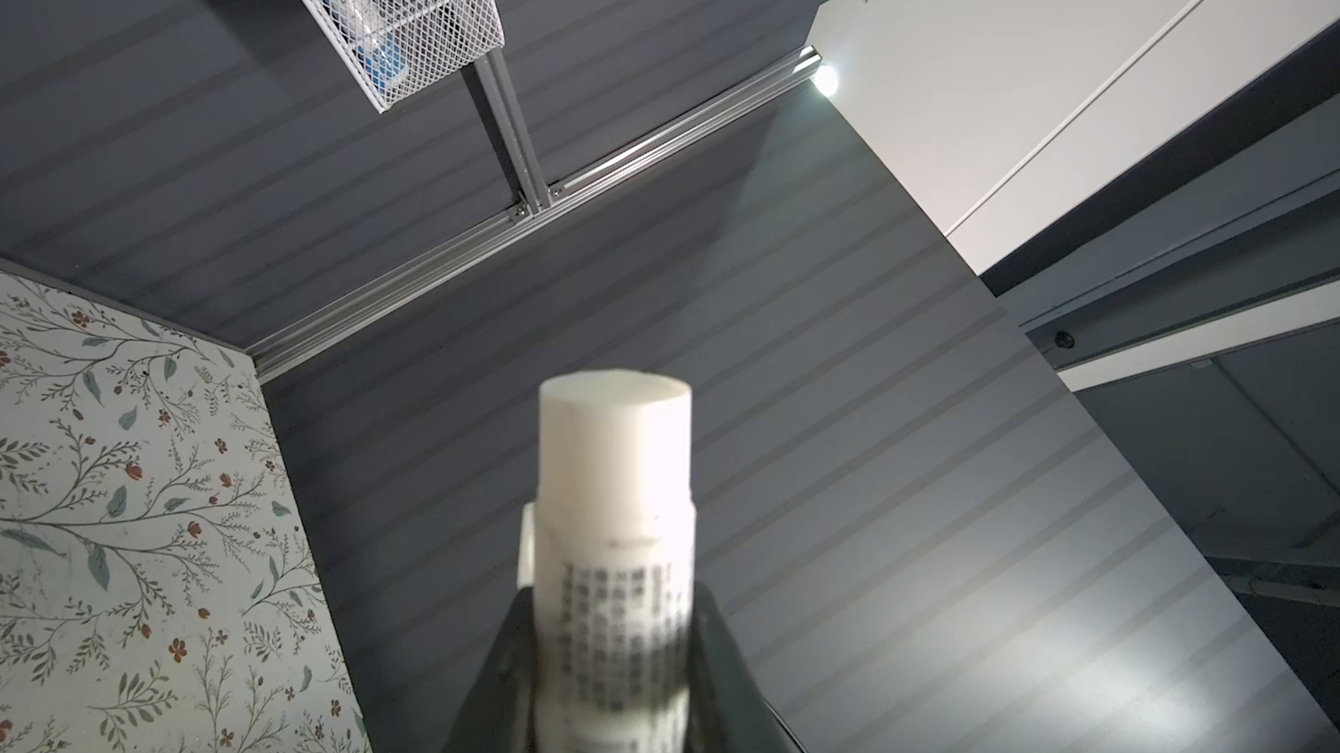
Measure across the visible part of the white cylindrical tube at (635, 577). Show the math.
Physical size ≈ 2.3 cm
Opposite edges: (535, 577), (692, 577)
Size in the image = 692 - 535 = 157 px
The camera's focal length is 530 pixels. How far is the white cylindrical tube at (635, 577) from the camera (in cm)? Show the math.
Distance = focal length · physical size / size in the image = 530 · 2.3 / 157 = 7.8 cm
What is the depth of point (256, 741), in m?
0.458
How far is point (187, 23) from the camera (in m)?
0.401
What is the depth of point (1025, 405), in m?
0.665
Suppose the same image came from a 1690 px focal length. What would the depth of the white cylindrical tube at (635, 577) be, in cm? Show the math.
Distance = focal length · physical size / size in the image = 1690 · 2.3 / 157 = 24.8 cm
